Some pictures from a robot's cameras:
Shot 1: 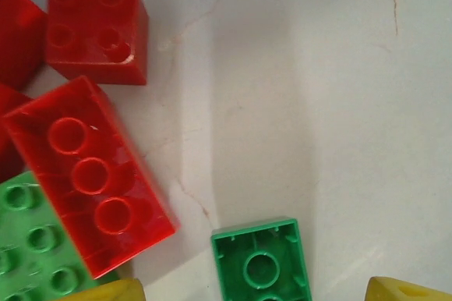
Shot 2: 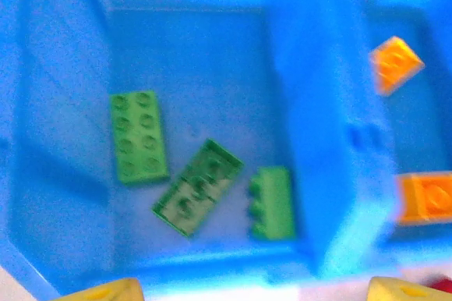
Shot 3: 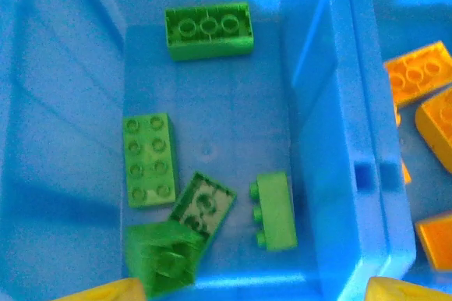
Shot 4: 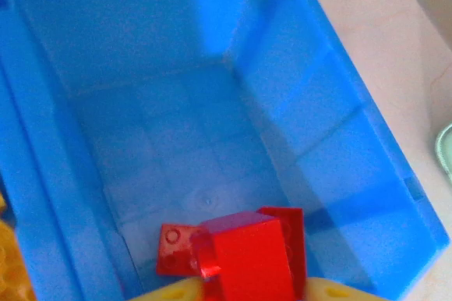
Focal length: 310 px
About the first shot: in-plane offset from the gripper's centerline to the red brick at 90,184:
left: 5.7 cm / up: 2.5 cm
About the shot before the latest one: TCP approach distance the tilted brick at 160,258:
6.5 cm
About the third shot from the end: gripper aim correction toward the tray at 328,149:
right: 3.7 cm / up: 2.0 cm
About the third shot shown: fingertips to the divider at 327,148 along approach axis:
6.8 cm
